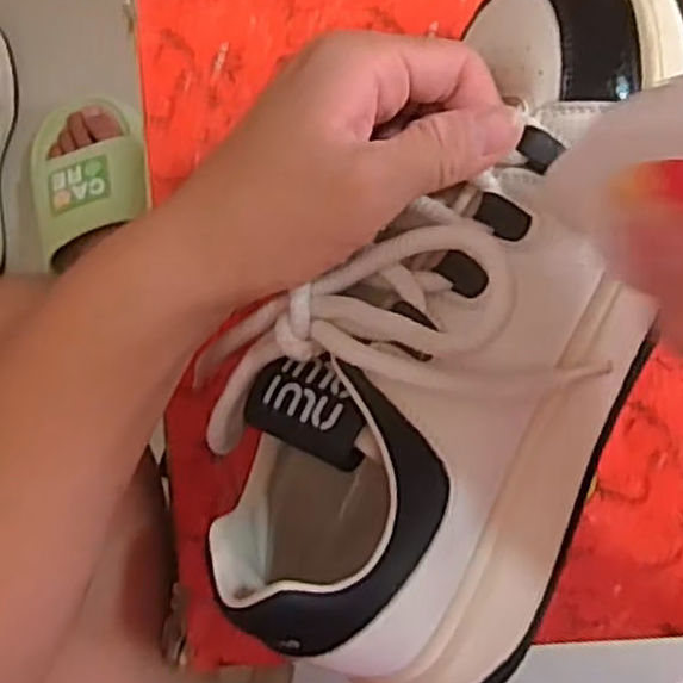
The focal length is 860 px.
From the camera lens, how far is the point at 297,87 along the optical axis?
23.8 cm

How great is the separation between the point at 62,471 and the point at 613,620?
22.0 cm

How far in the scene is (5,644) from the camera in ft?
0.834

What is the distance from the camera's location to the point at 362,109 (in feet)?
0.780

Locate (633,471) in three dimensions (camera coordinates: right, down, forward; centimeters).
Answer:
(11.4, 5.0, 34.5)

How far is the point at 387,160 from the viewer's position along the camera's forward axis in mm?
227

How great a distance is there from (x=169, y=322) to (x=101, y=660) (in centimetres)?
15.7

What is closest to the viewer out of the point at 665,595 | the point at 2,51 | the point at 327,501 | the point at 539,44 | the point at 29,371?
the point at 29,371

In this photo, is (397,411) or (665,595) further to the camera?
(665,595)

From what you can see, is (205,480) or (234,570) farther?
(205,480)

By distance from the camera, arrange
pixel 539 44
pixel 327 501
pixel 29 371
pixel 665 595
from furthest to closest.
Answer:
pixel 665 595, pixel 327 501, pixel 539 44, pixel 29 371

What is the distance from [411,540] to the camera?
24.8 cm

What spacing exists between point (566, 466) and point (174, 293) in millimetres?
131

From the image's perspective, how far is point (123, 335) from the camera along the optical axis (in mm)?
233

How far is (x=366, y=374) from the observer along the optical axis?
0.814 feet

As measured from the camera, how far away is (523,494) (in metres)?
0.267

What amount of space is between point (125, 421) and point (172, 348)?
27 millimetres

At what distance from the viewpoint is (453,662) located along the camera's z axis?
27.1 centimetres

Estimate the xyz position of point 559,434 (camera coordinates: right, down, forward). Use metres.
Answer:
(0.066, 0.028, 0.266)

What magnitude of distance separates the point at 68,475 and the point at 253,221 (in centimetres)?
9.1

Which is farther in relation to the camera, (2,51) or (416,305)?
(2,51)

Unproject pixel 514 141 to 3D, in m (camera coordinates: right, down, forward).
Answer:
(0.050, -0.058, 0.248)
